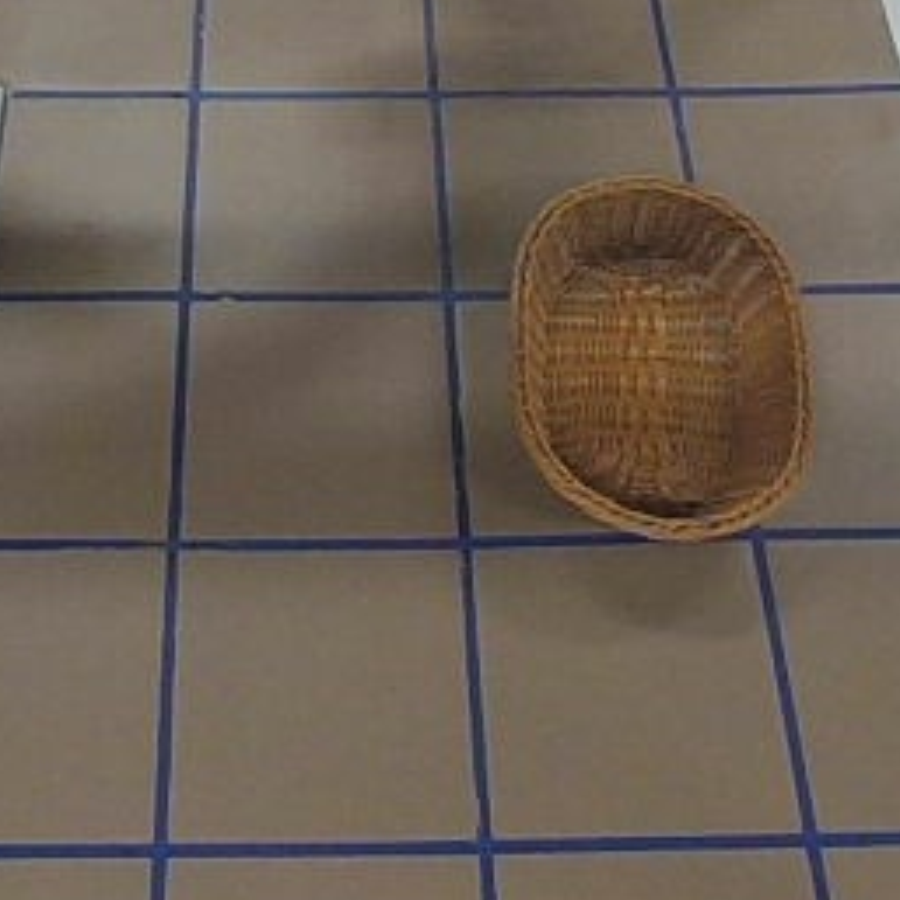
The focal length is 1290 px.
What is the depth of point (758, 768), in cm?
97.3
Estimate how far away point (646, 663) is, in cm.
101.0
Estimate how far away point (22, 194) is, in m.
1.239
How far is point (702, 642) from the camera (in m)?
1.022
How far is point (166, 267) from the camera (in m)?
1.195
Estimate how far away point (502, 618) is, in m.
1.030
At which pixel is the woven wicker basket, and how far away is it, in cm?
(663, 358), 112.4 cm
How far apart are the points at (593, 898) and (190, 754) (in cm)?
31.1
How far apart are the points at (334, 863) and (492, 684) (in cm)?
18.0
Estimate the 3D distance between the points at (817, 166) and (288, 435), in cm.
58.6
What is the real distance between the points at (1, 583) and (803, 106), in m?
0.891
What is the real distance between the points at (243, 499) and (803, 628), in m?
0.462
